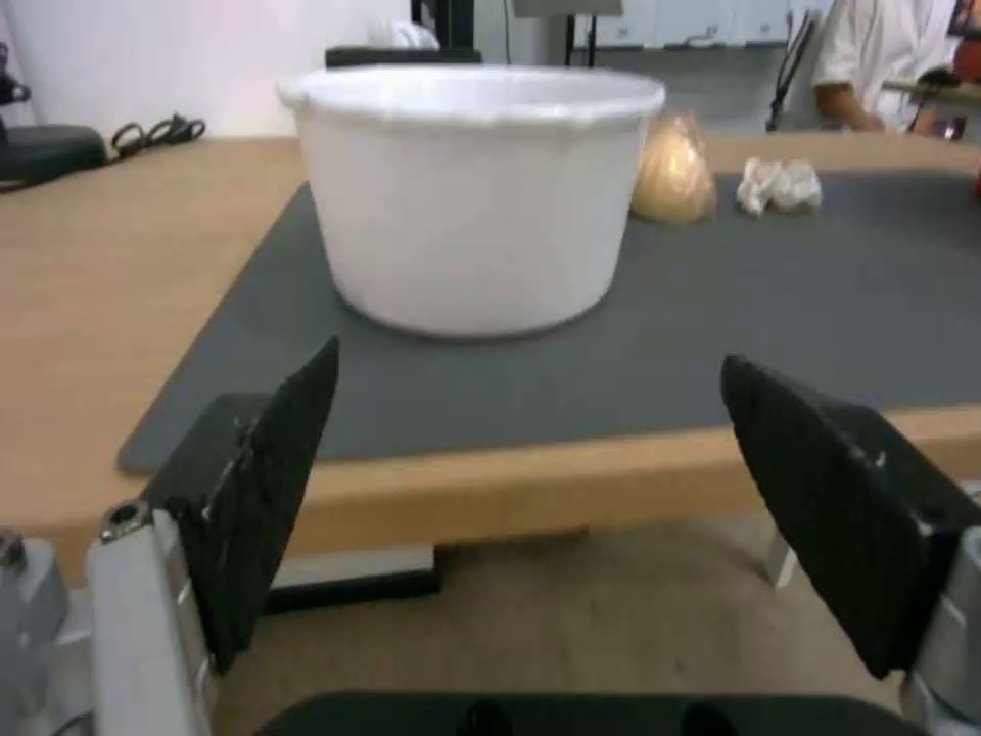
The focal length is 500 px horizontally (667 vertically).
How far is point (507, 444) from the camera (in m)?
0.22
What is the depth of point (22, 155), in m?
0.51
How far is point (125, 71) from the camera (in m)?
0.72
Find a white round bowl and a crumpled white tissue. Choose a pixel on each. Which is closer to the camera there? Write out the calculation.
White round bowl: at (471, 193), depth ≈ 23.1 cm
Crumpled white tissue: at (781, 185), depth ≈ 45.6 cm
Compare the depths: 23.1 < 45.6
Answer: white round bowl
